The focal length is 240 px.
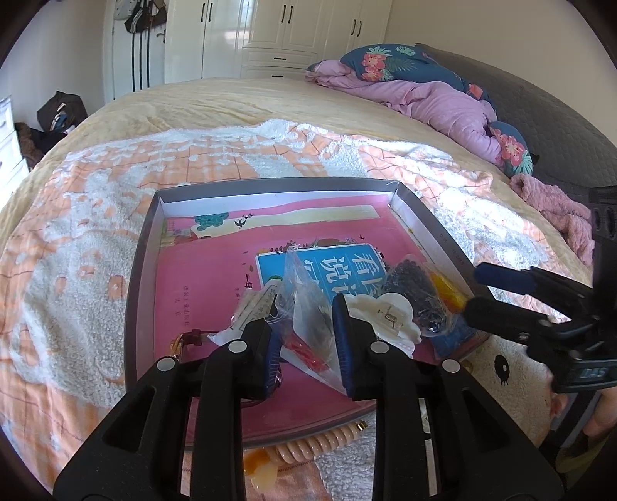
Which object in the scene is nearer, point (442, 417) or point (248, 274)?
point (442, 417)

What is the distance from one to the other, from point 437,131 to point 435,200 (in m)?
0.838

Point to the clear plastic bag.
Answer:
(305, 308)

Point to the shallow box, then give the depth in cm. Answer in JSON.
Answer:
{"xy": [143, 270], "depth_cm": 15.4}

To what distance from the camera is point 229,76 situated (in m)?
1.853

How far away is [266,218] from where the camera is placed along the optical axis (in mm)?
251

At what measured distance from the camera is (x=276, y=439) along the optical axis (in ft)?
0.296

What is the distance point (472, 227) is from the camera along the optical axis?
0.340 meters

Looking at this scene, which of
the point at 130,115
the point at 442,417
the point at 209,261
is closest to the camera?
the point at 442,417

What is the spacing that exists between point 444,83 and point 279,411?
1.343 metres

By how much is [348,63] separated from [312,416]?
56.80 inches

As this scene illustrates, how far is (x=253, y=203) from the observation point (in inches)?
10.03

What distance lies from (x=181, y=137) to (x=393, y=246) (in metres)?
0.418

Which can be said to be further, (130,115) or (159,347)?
(130,115)

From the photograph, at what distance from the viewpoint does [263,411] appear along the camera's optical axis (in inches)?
4.84

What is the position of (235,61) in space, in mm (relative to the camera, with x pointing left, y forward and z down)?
(723, 1758, -1843)

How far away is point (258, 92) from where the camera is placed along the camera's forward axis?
81.3 centimetres

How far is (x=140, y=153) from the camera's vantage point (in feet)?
1.084

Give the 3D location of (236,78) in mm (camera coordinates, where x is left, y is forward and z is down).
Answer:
(437, 1137, -1020)
